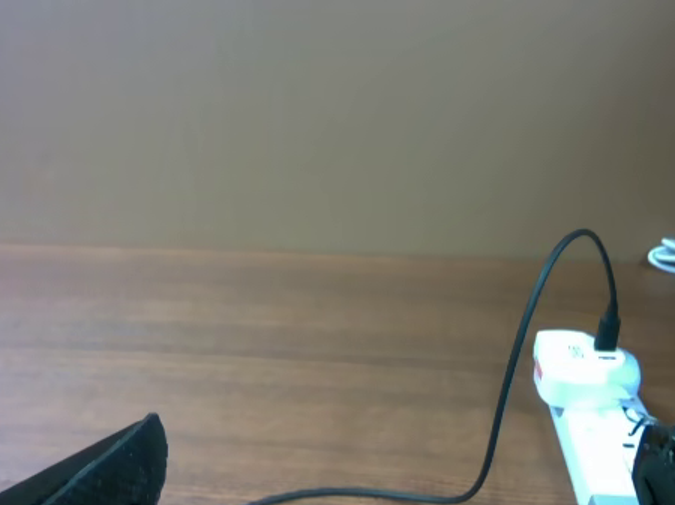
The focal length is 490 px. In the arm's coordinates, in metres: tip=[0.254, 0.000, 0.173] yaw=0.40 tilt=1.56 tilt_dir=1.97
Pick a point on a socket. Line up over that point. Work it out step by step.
Socket: pixel (596, 420)
Spot straight below the gripper: below the picture
Error right in the picture ≈ 0.136 m
Error up in the picture ≈ 0.187 m
Picture right, in the arm's axes = (cos(yaw), sin(yaw)) = (cos(0.40), sin(0.40)) = (0.921, 0.389)
Picture up, in the arm's axes = (-sin(yaw), cos(yaw)) = (-0.389, 0.921)
Move = error right × picture right + error up × picture up = 0.136 × (0.921, 0.389) + 0.187 × (-0.389, 0.921) = (0.053, 0.225) m
New position = tip + move = (0.254, 0.000) + (0.053, 0.225) = (0.307, 0.225) m
Length of the move = √(0.053² + 0.225²) = 0.231 m
Already lined up (within 0.02 m)? 0.231 ≥ 0.02, so no
